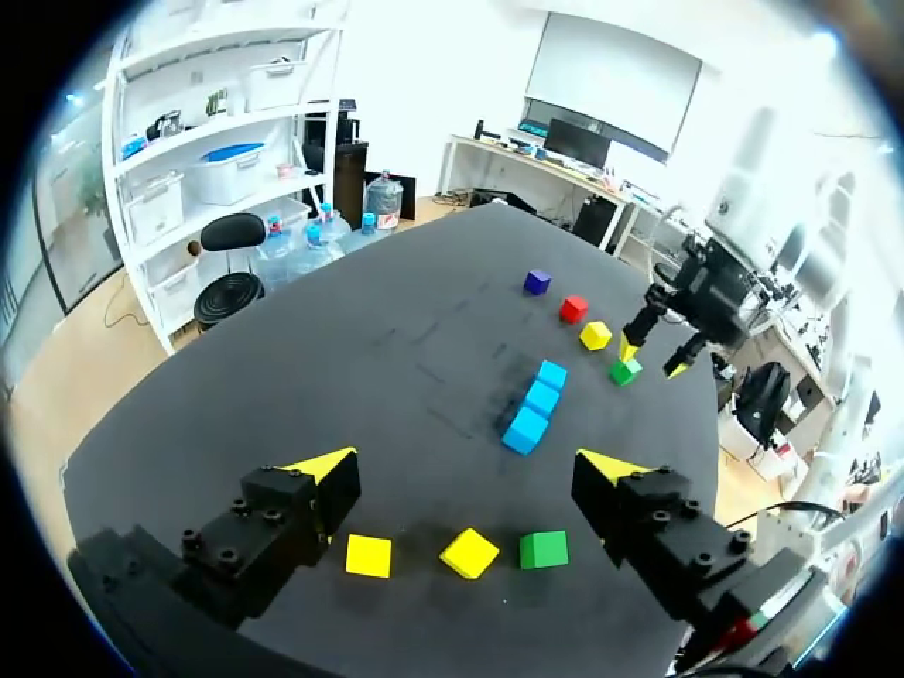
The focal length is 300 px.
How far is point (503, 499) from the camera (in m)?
0.241
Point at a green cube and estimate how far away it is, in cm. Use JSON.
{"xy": [544, 550], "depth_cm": 18.5}
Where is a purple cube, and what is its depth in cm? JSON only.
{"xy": [538, 281], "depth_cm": 46.5}
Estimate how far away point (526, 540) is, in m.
0.202
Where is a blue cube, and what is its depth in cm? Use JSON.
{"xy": [526, 431], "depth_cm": 26.1}
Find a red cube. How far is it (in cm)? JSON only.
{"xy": [572, 310], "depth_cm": 43.3}
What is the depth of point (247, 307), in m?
0.327
